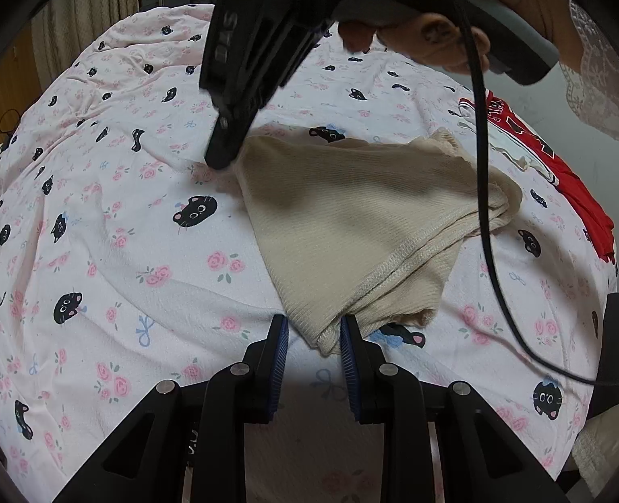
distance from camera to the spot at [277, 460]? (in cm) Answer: ~7.4cm
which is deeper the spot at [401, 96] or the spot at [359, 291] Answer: the spot at [401, 96]
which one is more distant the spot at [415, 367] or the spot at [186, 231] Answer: the spot at [186, 231]
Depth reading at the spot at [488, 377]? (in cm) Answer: ~9.1cm
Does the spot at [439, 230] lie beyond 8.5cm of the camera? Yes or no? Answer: yes
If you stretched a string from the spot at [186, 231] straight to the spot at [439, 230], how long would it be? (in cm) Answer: ~15.5cm
